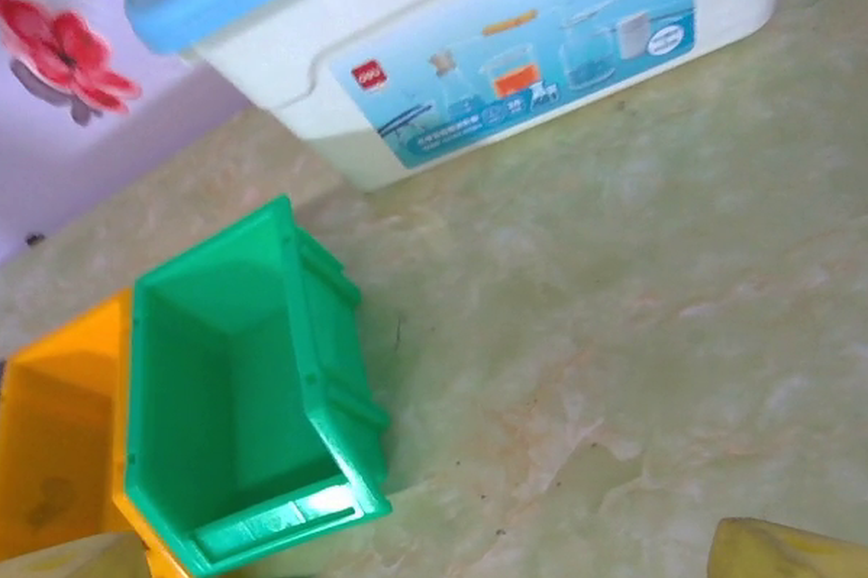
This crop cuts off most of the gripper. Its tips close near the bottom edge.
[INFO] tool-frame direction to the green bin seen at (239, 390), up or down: down
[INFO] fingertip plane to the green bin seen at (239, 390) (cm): 26.3
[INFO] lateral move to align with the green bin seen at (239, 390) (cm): 12.3 left
